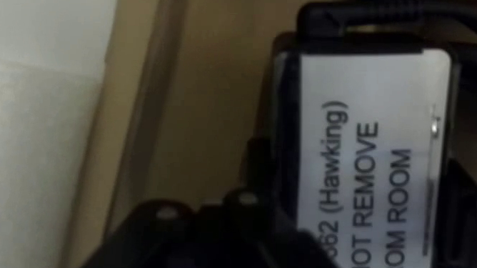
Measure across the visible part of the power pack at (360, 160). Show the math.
Physical size ≈ 4.7 cm
Edge pixels: (273, 157), (443, 164)
Size in pixels = √((443 − 273)² + (164 − 157)²) = 170 px
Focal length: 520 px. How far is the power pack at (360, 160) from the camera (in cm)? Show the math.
Distance from the camera = focal length × physical size / size in pixels = 520 × 4.7 / 170 = 14.4 cm
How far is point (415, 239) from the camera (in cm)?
15.0
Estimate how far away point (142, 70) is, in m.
0.130
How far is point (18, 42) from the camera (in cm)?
14.7
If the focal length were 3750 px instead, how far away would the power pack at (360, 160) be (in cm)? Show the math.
Distance from the camera = focal length × physical size / size in pixels = 3750 × 4.7 / 170 = 103.7 cm
